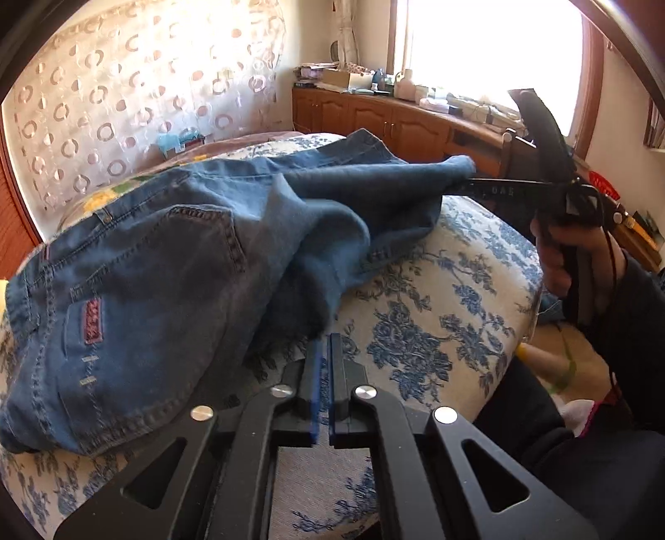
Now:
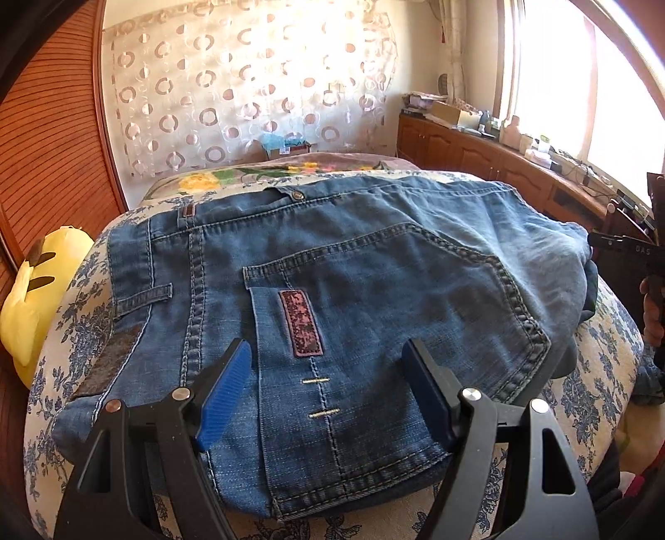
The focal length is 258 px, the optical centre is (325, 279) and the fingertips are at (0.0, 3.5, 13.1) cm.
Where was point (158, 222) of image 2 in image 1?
[29, 270]
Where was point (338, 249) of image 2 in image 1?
[123, 258]
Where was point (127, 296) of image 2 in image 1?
[19, 331]
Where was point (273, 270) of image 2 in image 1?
[87, 286]
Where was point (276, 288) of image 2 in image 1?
[86, 300]
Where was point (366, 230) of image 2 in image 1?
[145, 232]
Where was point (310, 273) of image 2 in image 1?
[106, 283]
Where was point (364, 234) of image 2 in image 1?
[142, 236]
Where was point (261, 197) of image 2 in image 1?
[88, 225]
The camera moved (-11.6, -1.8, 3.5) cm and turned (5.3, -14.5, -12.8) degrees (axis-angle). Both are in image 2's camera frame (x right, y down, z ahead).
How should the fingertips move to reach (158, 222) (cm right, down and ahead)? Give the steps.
Match in image 1: (29, 270)
Lens distortion: too large to triangulate
Depth by eye ≈ 17.4 cm
Right of the camera ≈ -13.7 cm
Down from the camera ≈ -4.7 cm
From the fingertips = (right, down, depth) − fingertips = (-13.7, -4.7, 17.4) − (0.0, 3.5, 13.1) = (-13.7, -8.2, 4.3) cm
Between the fingers? no
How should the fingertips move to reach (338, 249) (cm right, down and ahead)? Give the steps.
Match in image 1: (123, 258)
Lens distortion: too large to triangulate
Depth by eye ≈ 15.2 cm
Right of the camera = (x − centre x) × depth ÷ focal length = (338 − 325) × 15.2 ÷ 258 = 0.8 cm
Down from the camera = (y − centre y) × depth ÷ focal length = (249 − 279) × 15.2 ÷ 258 = -1.8 cm
From the fingertips = (right, down, depth) − fingertips = (0.8, -1.8, 15.2) − (0.0, 3.5, 13.1) = (0.8, -5.3, 2.1) cm
Between the fingers? no
